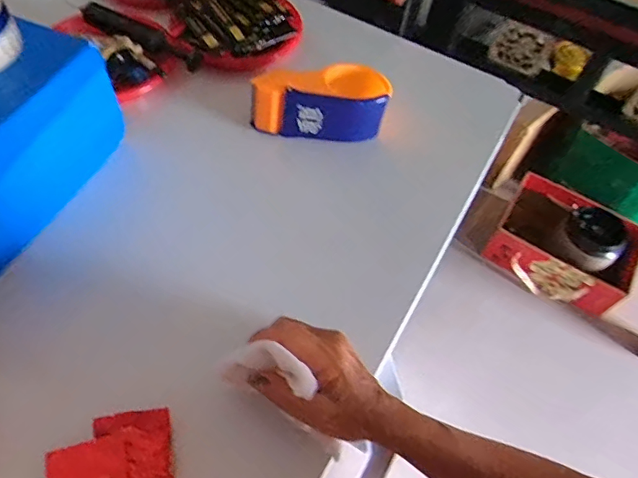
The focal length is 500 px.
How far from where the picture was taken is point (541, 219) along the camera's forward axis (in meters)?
1.492

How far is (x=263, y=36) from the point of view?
614 millimetres

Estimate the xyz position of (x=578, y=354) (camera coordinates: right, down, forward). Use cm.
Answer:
(78.1, 34.9, 155.1)

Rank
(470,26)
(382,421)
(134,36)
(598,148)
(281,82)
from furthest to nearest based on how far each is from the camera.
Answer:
(598,148) → (470,26) → (134,36) → (281,82) → (382,421)

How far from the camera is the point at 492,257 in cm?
156.2

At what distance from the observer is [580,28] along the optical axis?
0.952 metres

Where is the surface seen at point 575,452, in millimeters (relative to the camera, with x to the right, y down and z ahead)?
(827, 690, 1657)

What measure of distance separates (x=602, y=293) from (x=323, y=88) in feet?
4.196

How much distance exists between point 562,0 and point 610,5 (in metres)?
0.076

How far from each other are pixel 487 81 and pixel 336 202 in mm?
270

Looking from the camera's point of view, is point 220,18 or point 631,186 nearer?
point 220,18

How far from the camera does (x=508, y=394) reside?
166.2 centimetres

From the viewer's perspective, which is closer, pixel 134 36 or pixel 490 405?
pixel 134 36

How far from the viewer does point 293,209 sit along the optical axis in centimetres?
62.0

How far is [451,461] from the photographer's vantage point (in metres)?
0.379

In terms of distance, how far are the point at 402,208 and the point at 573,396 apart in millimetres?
1362

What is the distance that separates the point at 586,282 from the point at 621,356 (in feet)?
0.797

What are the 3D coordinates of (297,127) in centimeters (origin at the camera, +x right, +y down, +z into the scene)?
(-2.4, -12.3, 55.2)

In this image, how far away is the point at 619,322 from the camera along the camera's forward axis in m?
1.495

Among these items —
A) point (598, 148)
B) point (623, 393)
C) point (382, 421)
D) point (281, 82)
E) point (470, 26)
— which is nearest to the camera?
point (382, 421)

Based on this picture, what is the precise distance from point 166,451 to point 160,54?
437mm

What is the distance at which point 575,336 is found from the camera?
1530 millimetres

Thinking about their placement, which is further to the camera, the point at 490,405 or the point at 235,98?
the point at 490,405
